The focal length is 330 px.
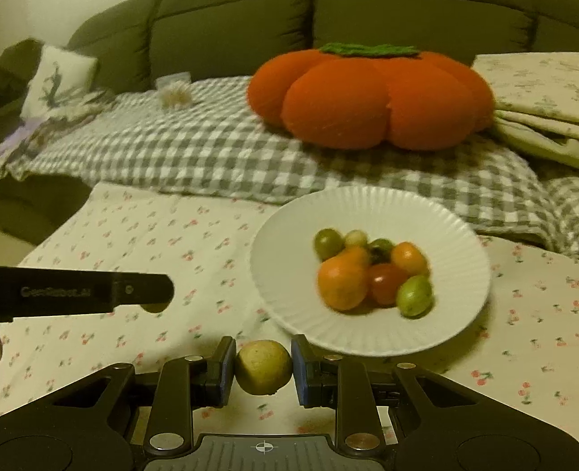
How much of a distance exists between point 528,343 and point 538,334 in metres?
0.017

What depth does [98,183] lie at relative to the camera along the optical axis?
0.498 m

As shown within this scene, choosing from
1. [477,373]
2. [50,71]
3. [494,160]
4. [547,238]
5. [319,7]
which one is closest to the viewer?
[477,373]

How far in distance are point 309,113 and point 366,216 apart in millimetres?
134

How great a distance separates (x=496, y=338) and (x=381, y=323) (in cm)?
11.0

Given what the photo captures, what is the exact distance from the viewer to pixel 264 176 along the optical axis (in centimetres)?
41.8

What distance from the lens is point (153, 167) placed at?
0.476m

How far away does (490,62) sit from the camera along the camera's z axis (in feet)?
1.755

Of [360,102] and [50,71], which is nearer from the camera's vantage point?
[360,102]

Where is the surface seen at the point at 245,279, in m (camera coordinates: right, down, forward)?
(-0.042, 0.042, 0.317)

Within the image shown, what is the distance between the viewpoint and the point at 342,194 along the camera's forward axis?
0.365 meters

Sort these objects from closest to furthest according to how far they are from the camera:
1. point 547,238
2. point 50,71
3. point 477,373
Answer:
1. point 477,373
2. point 547,238
3. point 50,71

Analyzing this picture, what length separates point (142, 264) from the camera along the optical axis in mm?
354

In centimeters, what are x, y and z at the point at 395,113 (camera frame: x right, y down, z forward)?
(11.9, -13.7, 34.4)

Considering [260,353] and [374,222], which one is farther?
[374,222]

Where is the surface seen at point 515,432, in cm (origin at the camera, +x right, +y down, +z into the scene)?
(4.9, 4.0, 5.0)

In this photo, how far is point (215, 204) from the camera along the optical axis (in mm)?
433

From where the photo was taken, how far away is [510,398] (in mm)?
191

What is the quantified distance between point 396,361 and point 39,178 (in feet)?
2.735

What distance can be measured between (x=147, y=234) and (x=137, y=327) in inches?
6.05

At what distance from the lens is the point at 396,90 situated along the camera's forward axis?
1.124 ft

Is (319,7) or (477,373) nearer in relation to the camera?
(477,373)

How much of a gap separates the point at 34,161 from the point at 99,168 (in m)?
0.322
